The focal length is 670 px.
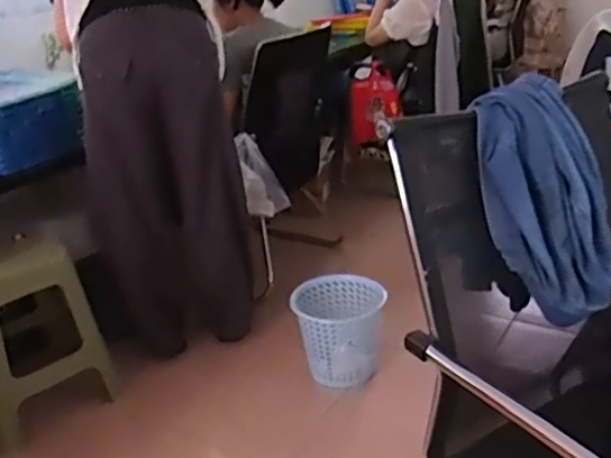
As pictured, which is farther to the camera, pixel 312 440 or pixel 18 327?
pixel 18 327

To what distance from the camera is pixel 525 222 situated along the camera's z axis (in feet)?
3.062

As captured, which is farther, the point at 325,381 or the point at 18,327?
the point at 18,327

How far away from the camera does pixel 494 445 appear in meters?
0.956

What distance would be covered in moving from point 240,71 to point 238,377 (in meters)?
1.000

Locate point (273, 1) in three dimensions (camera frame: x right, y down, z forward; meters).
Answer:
(-0.108, -0.764, 2.243)

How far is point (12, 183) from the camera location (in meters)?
1.978

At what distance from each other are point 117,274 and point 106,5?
825mm

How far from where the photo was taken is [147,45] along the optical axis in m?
1.729

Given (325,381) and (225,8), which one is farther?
(225,8)

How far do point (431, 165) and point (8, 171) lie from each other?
1.413 meters

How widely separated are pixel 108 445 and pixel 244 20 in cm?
138.1

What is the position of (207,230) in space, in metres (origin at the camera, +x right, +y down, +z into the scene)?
(-0.297, 0.005, 2.007)

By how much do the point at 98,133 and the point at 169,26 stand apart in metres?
0.368

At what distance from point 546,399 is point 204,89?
46.76 inches

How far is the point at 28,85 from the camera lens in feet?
7.275

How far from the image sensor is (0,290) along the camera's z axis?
5.660 feet

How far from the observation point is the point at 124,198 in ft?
6.584

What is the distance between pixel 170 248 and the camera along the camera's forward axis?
205.8cm

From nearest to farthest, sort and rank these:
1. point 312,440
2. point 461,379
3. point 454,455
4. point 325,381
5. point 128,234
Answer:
point 461,379, point 454,455, point 312,440, point 325,381, point 128,234

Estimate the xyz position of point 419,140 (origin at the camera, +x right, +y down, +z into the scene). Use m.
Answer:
(0.157, -0.122, 0.931)

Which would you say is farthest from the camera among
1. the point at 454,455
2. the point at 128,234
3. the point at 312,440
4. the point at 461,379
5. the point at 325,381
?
the point at 128,234

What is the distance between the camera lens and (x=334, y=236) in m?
2.677
